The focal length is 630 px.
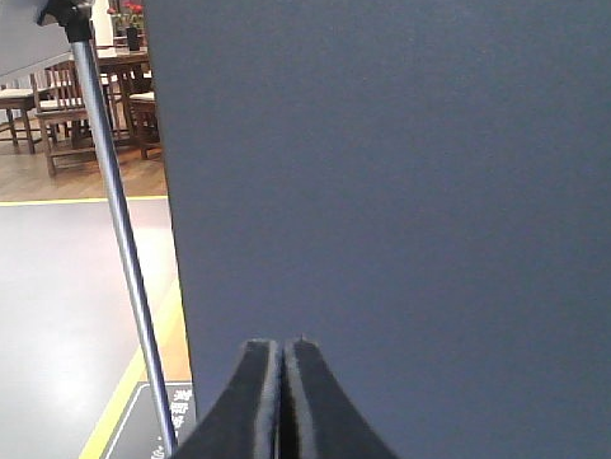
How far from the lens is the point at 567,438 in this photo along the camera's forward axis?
1.841 ft

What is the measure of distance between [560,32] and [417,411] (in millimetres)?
330

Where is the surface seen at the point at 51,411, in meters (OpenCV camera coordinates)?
(-0.584, 0.418, 1.422)

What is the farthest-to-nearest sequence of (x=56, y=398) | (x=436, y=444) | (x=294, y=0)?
(x=56, y=398)
(x=436, y=444)
(x=294, y=0)

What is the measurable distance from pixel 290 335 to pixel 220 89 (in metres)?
0.215

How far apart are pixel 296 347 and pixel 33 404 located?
1.531 metres

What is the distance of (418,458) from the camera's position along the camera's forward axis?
0.572 m

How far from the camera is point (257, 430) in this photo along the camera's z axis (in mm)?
84

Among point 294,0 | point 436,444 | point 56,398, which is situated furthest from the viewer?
point 56,398

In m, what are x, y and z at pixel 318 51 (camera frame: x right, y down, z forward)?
(0.010, -0.135, 0.475)

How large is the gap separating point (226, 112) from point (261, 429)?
1.400 ft

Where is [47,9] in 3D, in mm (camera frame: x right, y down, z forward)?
(-338, -288, 810)

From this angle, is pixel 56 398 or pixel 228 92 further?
pixel 56 398

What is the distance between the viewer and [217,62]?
48.0 centimetres

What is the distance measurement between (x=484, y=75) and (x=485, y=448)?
0.326 meters

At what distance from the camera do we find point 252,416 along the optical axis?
0.087 m

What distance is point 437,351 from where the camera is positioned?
1.779 feet

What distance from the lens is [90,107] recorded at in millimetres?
771

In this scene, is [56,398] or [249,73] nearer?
[249,73]

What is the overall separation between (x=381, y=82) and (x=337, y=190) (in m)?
0.091

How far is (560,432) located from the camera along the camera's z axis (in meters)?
0.560

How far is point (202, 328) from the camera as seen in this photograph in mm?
541
